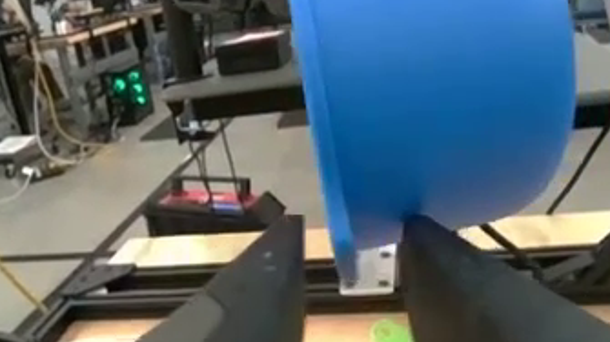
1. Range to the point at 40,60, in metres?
4.213 metres
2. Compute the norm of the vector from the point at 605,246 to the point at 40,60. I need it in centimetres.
438.3 centimetres
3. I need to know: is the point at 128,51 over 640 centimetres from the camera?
No
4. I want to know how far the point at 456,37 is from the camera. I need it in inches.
4.2 inches
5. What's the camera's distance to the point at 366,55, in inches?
4.1 inches
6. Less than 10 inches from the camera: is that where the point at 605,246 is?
No
